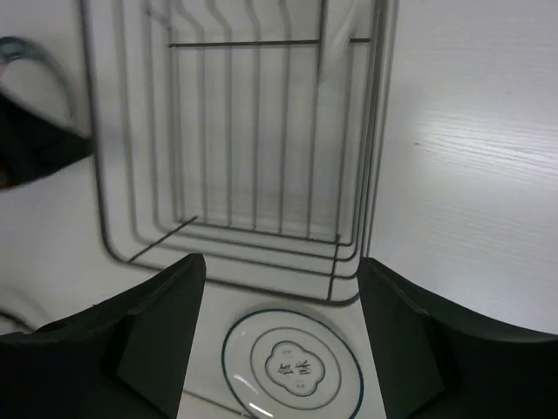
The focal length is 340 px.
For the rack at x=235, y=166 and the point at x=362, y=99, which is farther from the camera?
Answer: the rack at x=235, y=166
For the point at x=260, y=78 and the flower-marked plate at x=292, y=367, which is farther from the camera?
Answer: the flower-marked plate at x=292, y=367
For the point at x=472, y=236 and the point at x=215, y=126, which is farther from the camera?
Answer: the point at x=215, y=126
